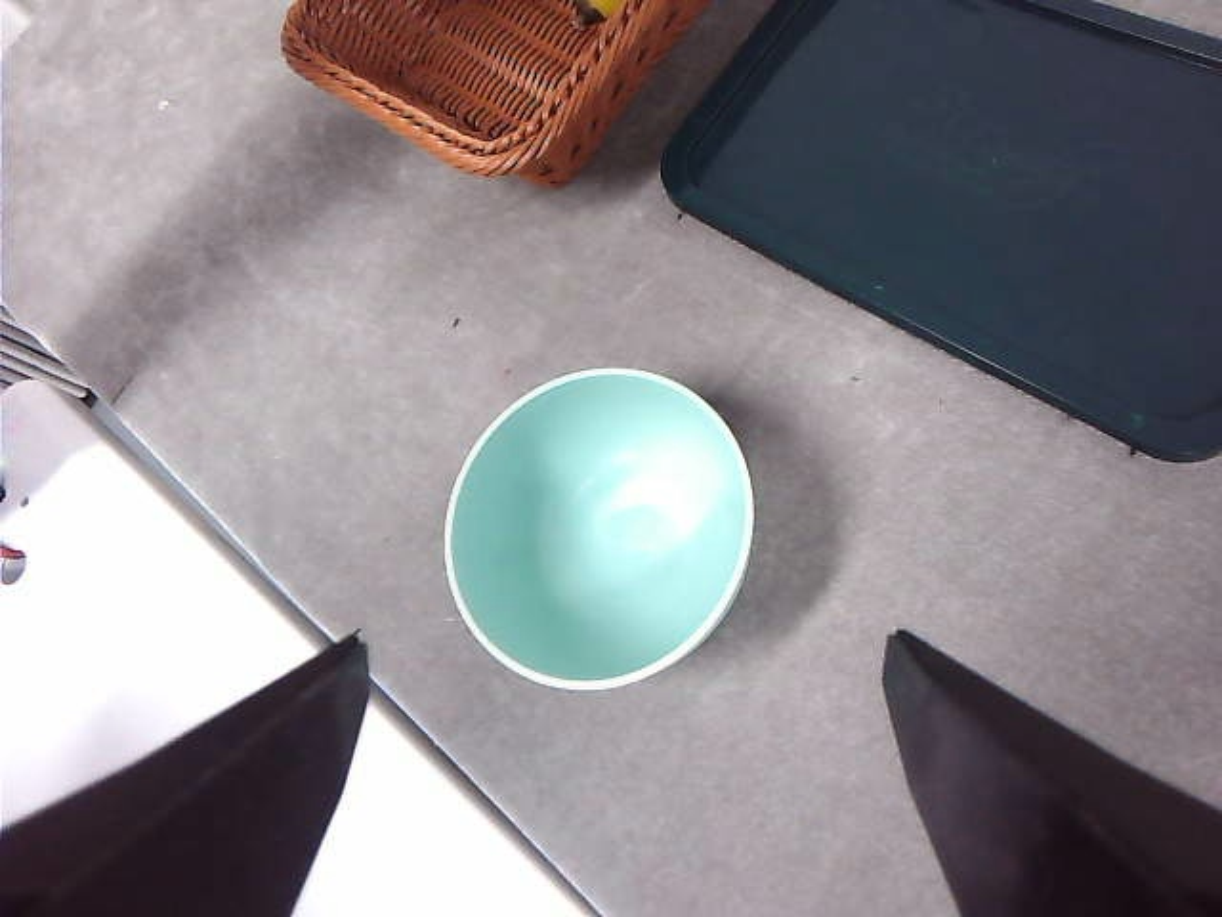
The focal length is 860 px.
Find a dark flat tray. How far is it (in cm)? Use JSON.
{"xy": [976, 190], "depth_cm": 36.0}
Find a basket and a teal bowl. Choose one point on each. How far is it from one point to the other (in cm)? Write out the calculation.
Basket: at (489, 69), depth ≈ 46.4 cm
Teal bowl: at (598, 530), depth ≈ 36.2 cm
Difference in the image plane ≈ 24.6 cm
Depth difference = 46.4 − 36.2 = 10.2 cm
Straight-line distance = √(difference in the image plane² + depth difference²) = √(24.6² + 10.2²) = 26.6 cm
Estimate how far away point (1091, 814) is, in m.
0.076
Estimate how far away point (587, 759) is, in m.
0.342
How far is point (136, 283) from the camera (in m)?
0.511
